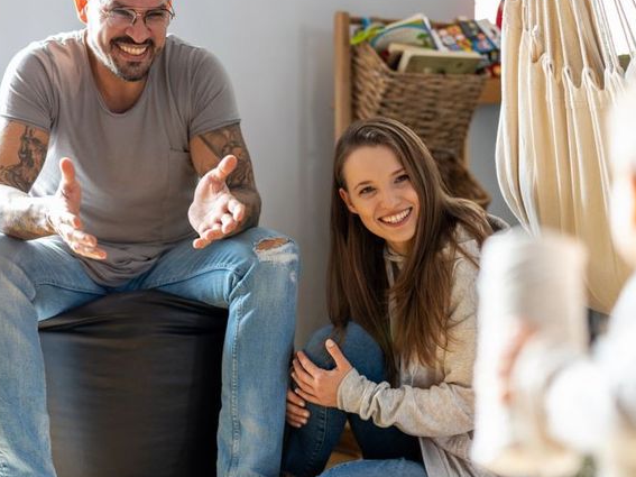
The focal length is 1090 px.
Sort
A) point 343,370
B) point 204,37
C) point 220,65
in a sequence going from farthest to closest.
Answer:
point 204,37, point 220,65, point 343,370

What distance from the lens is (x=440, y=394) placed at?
1.75m

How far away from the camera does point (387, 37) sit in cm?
251

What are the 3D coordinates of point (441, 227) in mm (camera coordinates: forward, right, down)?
(1860, 207, -19)

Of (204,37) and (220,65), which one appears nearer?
(220,65)

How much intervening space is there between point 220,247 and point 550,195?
1.90 ft

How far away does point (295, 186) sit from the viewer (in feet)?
8.65

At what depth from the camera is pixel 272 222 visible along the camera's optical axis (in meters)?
2.62

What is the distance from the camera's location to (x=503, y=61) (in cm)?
192

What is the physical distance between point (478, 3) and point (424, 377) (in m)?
1.75

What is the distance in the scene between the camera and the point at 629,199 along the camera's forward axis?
0.91 meters

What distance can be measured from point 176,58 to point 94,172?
0.92ft

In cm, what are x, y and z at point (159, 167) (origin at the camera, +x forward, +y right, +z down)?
(210, -31, -14)

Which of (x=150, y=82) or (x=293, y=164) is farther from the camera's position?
(x=293, y=164)

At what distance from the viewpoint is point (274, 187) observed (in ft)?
8.59

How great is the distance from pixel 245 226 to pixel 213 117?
25 centimetres

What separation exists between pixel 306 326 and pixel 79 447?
86cm

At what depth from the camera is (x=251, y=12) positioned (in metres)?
2.58

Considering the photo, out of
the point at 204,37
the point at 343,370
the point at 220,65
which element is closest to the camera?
the point at 343,370

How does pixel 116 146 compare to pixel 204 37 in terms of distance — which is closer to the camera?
pixel 116 146

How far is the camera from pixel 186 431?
1.96 meters

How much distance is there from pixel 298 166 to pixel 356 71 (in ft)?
0.89

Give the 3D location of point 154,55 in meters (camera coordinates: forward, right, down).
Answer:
(2.05, -0.31, -0.35)
